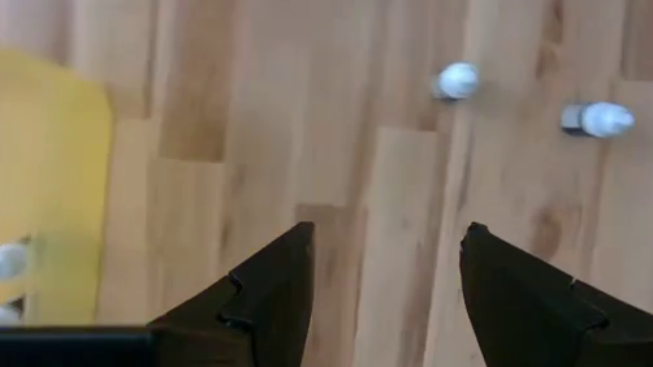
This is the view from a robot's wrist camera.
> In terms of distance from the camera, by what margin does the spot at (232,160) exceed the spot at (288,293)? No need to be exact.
7 in.
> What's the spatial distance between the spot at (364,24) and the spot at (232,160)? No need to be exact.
4 in.
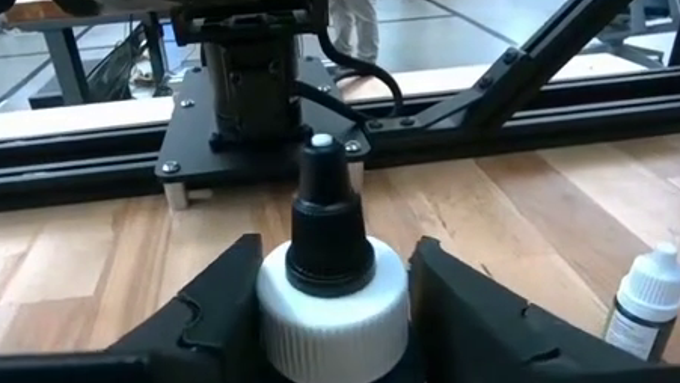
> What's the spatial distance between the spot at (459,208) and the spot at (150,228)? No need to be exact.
7 in.
